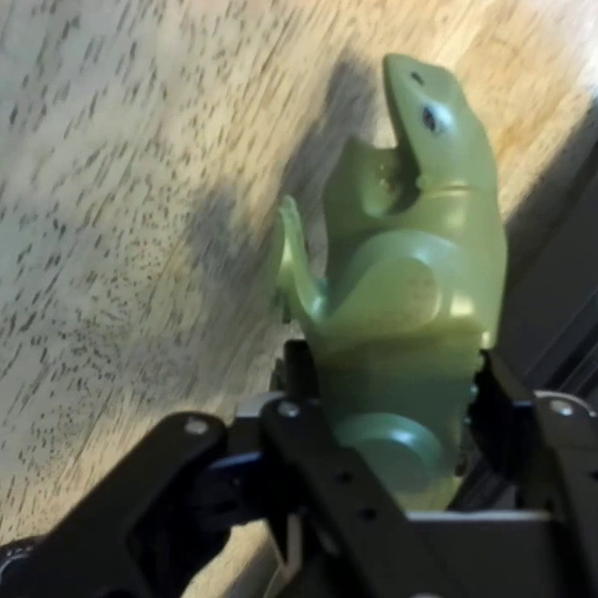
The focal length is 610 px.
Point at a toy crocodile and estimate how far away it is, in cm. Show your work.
Position in the image: (399, 314)
Opposite edges: (272, 263), (501, 295)
Apparent size = √((501 - 272)² + (295 - 263)²) = 231 px
True size ≈ 5.4 cm
Depth = focal length · true size / apparent size = 610 · 5.4 / 231 = 14.3 cm
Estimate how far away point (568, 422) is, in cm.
11.9
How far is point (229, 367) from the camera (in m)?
0.22
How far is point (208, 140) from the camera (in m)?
0.16
